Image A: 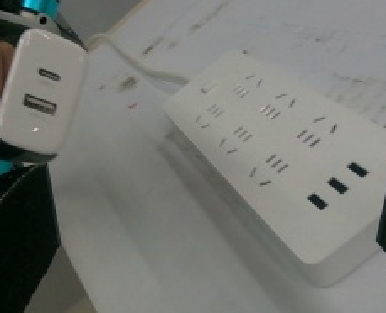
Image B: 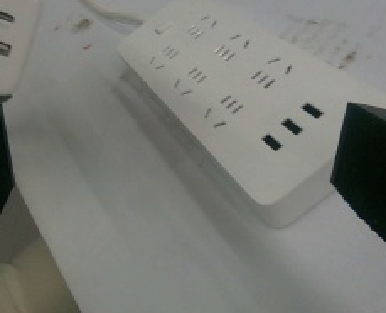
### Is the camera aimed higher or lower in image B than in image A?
lower

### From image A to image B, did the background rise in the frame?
yes

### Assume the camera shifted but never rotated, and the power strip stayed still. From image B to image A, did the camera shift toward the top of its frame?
yes

